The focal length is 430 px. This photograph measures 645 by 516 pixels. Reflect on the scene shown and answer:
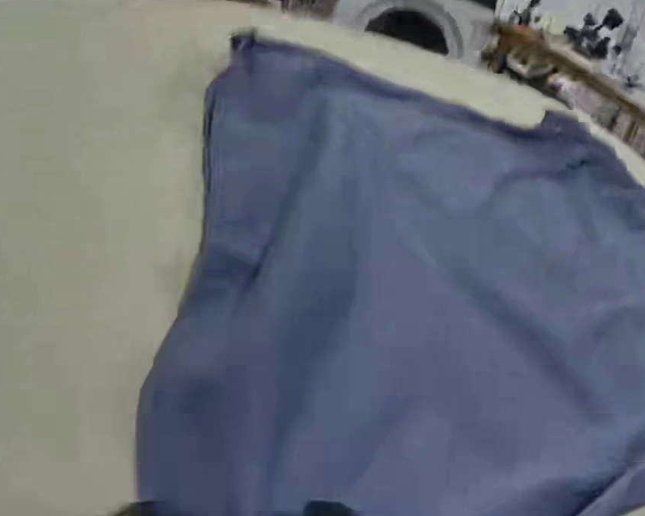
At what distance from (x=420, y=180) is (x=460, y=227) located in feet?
0.154

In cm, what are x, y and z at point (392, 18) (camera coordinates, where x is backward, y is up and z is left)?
(-148.2, 89.3, -29.7)

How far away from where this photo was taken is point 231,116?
0.930 ft

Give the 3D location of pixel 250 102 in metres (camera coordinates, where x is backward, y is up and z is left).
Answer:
(-0.308, 0.117, 0.049)

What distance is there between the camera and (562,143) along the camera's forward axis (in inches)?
20.14

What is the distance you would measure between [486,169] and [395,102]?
125 mm

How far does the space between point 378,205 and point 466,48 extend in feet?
5.344

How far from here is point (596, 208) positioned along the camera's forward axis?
1.487 ft

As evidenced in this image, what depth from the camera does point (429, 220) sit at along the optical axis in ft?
0.867

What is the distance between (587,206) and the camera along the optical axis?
446mm

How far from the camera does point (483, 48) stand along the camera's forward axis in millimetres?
1563

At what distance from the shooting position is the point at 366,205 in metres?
0.248

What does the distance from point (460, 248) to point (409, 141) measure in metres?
0.139

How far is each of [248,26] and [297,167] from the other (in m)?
0.517

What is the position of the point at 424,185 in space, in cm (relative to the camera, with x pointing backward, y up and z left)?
(-29.5, 5.0, -7.1)

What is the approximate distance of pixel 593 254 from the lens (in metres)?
0.342

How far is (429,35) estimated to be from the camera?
5.044 ft

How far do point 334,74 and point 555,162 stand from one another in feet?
0.959
